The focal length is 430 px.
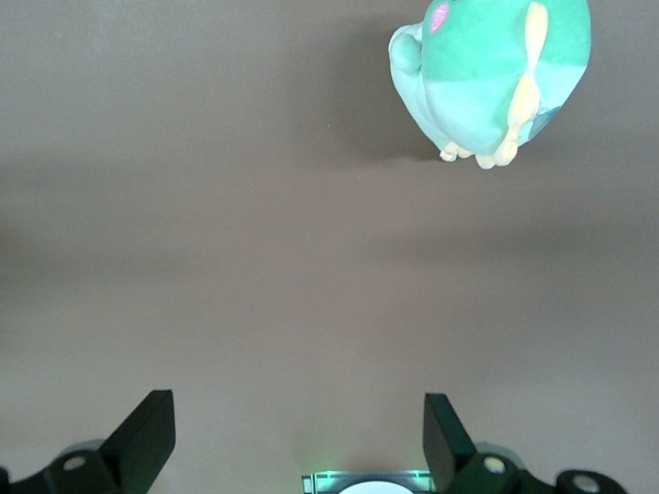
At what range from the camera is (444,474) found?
0.122 m

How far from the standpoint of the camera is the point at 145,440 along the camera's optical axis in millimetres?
127

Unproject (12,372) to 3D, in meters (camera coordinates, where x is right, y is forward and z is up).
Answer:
(-0.424, 0.564, -0.168)

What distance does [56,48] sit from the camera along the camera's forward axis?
16.21 inches

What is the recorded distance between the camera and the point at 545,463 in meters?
0.597

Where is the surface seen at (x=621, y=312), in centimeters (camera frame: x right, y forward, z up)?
(35.1, 50.5, -7.9)

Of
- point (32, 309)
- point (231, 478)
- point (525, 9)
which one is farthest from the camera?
point (231, 478)

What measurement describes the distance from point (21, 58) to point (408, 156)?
39.6 centimetres

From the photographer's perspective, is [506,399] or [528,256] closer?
[528,256]

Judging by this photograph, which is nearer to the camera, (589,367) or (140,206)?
(140,206)

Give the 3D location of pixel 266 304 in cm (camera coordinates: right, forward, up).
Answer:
(-7.6, 51.4, -7.0)

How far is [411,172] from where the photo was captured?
44.9cm

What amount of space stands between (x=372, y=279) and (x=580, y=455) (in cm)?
40.6

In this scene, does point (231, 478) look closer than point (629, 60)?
No

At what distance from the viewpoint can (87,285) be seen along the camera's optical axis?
51.1 centimetres

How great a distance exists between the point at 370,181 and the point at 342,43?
5.43 inches

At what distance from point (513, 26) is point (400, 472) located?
0.587 meters

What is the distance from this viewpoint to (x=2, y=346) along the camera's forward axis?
54.9cm

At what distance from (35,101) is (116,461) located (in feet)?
1.478

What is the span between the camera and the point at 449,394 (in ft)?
1.828

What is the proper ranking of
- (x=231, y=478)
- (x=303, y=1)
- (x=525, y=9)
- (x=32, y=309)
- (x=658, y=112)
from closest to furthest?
(x=525, y=9)
(x=303, y=1)
(x=658, y=112)
(x=32, y=309)
(x=231, y=478)

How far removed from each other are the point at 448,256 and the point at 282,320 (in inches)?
8.33

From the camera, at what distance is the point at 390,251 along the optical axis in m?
0.484
